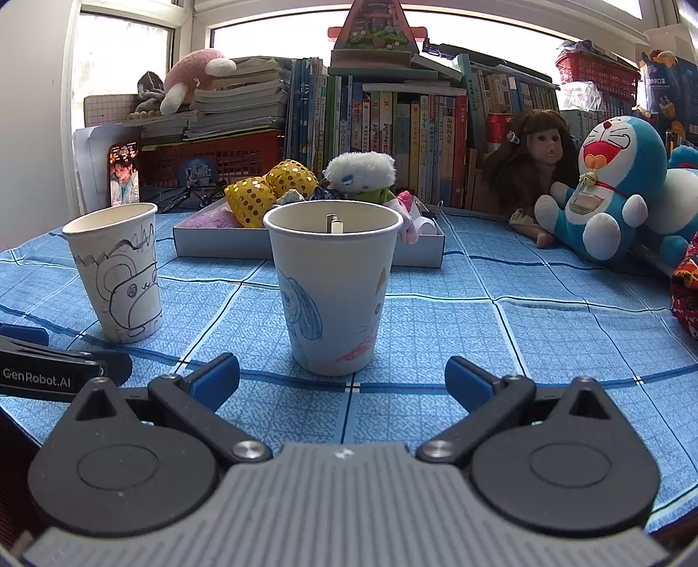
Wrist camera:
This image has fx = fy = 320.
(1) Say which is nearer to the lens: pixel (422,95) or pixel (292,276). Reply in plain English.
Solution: For pixel (422,95) versus pixel (292,276), closer to the camera is pixel (292,276).
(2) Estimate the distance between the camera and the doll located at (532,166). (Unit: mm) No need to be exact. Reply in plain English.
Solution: The doll located at (532,166) sits 458 mm from the camera.
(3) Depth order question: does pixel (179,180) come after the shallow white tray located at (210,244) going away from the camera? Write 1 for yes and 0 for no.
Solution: 1
